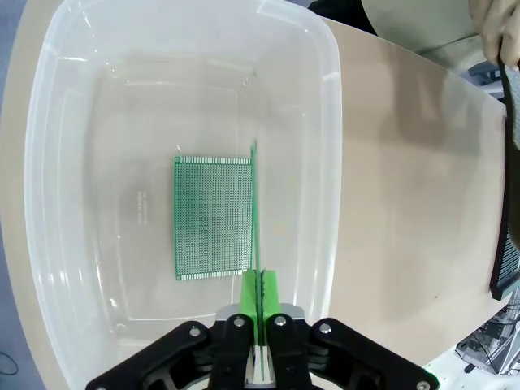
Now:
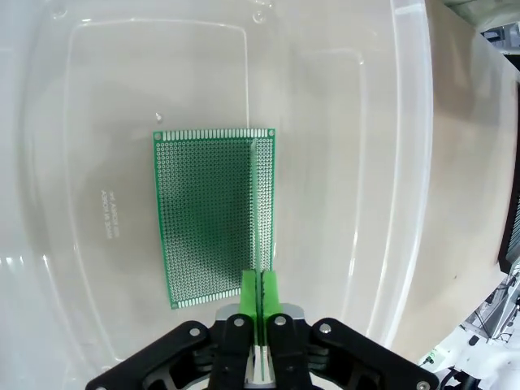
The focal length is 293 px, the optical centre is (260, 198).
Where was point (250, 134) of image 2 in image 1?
[238, 161]
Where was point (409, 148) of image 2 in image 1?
[327, 166]
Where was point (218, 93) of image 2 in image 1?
[217, 134]
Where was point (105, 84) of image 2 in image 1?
[144, 124]
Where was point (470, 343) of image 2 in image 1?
[466, 370]
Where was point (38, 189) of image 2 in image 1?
[95, 187]
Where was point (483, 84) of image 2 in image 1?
[457, 120]
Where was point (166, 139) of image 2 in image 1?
[182, 161]
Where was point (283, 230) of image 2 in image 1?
[262, 231]
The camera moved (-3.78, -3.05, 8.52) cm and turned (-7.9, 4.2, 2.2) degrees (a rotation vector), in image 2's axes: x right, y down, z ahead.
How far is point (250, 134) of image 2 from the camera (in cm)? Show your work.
Same point in image 1: (238, 161)
Lens distortion: small
Without the rotation = (238, 161) rotated by (7.9, -4.2, -2.2) degrees = (213, 120)
Shift in x = 213 - 250 = -37 px
Pixels from centre = 213 - 260 = -47 px
Depth = (focal length · move right - pixels from centre · move ahead) / shift = (293 · (-3.78) - (-47) · 8.52) / (-37) = (-1107.54 - (-400.44)) / (-37) = -707.1 / (-37) = 19.1 cm
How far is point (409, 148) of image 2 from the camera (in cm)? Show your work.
Same point in image 1: (327, 166)
Lens distortion: too large to triangulate
Estimated depth ≈ 12.6 cm
